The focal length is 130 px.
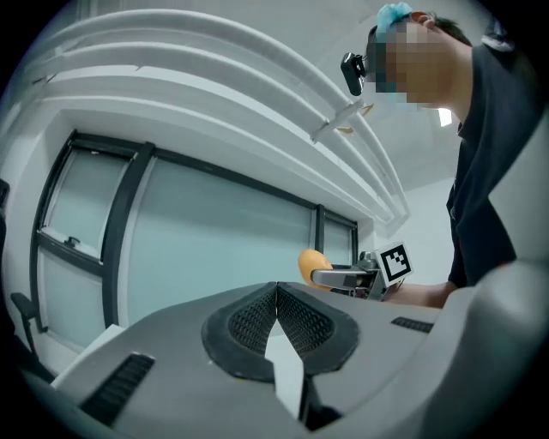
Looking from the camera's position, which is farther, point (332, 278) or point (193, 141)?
point (193, 141)

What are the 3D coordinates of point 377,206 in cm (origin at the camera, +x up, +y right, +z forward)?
(19.4, 160.5, 173.9)

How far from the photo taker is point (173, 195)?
2.580 ft

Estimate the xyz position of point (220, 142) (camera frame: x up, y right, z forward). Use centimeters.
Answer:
(46.6, -34.5, 69.3)

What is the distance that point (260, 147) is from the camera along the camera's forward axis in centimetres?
82.6

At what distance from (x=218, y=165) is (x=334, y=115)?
1.856 meters

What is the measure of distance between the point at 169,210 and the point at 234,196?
506 millimetres

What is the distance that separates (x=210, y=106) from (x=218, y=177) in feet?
1.728

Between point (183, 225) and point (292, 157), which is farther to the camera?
point (292, 157)

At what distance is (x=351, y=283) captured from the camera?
199 mm

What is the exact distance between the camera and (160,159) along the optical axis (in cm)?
74.8

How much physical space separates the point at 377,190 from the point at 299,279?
1391mm

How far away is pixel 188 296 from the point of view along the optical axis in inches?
28.43

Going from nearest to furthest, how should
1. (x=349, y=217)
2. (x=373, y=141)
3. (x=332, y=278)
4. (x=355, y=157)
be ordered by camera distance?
1. (x=332, y=278)
2. (x=373, y=141)
3. (x=355, y=157)
4. (x=349, y=217)

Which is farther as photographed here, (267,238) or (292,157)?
(267,238)

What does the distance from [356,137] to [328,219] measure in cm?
145.8

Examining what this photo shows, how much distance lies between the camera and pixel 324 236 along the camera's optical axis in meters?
1.531

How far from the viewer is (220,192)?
0.976 metres

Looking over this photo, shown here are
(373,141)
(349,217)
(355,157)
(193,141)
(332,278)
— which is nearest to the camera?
(332,278)

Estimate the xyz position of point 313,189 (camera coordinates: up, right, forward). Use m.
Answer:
(0.265, 0.345, 1.157)

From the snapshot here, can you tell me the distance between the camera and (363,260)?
23.2 centimetres

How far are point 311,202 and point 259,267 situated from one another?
88.9 centimetres

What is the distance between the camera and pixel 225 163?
898 millimetres
